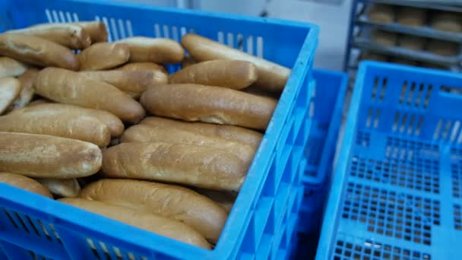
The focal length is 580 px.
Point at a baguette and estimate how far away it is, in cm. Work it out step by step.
Position in the image: (141, 220)
Edges: (59, 199), (208, 243)
Apparent size = sqrt((208 - 59)^2 + (243 - 199)^2) = 155 px
True size: about 22.0 cm
Distance = focal length * true size / apparent size = 580 * 22.0 / 155 = 82.3 cm
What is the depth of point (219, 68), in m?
1.047
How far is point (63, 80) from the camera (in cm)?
106.4
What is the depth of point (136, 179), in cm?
94.3
